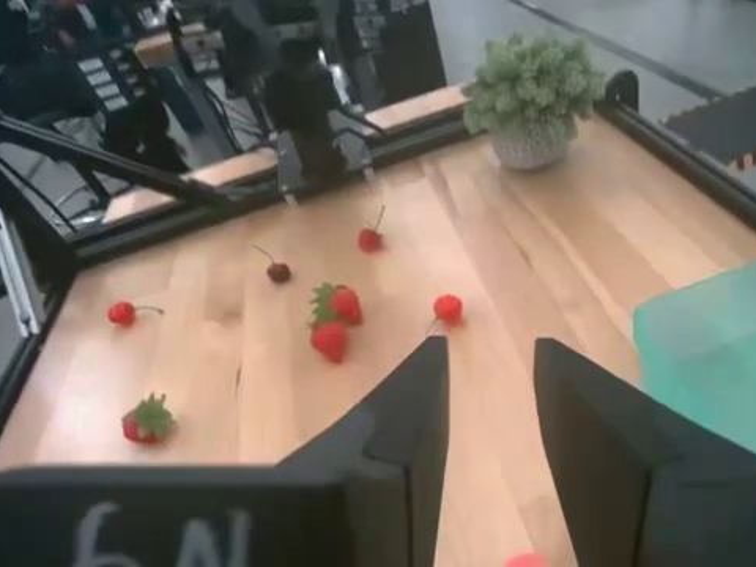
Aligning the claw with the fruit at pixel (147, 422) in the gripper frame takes 25 cm left and 20 cm down.
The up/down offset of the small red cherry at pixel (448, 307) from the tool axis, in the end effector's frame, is 12 cm down.
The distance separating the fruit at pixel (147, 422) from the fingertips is 40 cm.
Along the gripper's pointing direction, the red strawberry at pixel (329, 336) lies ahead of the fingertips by 30 cm.
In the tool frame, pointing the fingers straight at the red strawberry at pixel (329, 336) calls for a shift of 11 cm left and 14 cm down.
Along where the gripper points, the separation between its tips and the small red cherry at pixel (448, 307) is 31 cm.
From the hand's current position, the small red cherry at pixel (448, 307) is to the left.
